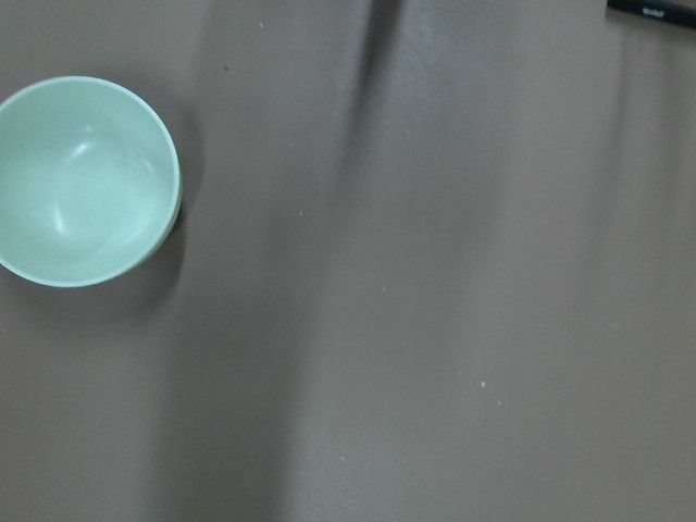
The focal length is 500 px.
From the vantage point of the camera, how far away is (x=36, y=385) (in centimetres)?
35.9

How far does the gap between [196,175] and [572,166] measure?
28.6 centimetres

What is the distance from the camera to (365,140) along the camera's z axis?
1.258 ft

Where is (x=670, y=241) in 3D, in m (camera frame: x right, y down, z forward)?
(0.245, -0.013, 0.383)

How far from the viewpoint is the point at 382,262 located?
37.6cm

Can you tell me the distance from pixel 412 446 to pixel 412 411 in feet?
0.081

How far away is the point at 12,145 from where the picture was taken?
0.335m

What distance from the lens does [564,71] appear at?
392mm

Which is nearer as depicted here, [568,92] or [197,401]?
[197,401]

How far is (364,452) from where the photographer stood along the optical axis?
363 mm

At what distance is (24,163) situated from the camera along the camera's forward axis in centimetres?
34.6

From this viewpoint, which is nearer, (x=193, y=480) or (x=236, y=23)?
(x=193, y=480)

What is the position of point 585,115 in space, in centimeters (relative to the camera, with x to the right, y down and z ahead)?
(18.3, -11.1, 39.0)

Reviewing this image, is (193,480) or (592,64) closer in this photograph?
(193,480)

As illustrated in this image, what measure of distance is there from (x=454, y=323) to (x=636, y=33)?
10.74 inches

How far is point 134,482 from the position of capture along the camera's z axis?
35.6 cm

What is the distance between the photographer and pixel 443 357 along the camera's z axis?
37.1 centimetres

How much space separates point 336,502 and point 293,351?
0.366 feet

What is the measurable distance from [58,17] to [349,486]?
41.5 centimetres

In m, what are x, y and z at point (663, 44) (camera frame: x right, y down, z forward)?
(0.249, -0.171, 0.396)

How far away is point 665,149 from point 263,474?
39.0 cm
